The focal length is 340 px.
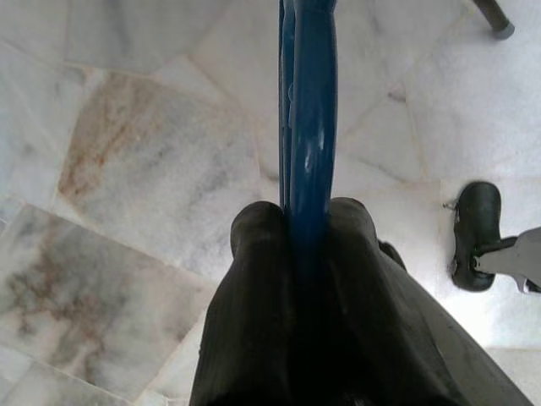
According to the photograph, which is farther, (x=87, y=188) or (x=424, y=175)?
(x=87, y=188)

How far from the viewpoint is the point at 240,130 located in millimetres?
610

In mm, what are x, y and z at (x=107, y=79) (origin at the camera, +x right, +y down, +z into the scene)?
(-308, -242, 631)

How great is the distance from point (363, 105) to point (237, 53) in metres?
0.237

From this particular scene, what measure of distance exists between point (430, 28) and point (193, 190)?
1.629 feet

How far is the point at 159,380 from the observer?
27.17 inches

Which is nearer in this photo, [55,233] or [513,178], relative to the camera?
[513,178]

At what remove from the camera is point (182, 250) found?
25.81 inches

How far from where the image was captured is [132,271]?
67.2cm

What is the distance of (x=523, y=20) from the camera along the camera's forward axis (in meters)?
0.533

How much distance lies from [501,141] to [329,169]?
2.064 ft

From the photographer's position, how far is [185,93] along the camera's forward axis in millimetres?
612

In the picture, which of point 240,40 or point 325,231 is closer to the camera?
point 325,231

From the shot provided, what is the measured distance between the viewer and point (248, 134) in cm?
60.9

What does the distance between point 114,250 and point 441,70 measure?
687 millimetres

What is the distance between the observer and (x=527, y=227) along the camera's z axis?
576 millimetres

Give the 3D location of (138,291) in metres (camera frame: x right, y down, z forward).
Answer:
(-0.266, 0.170, 0.675)
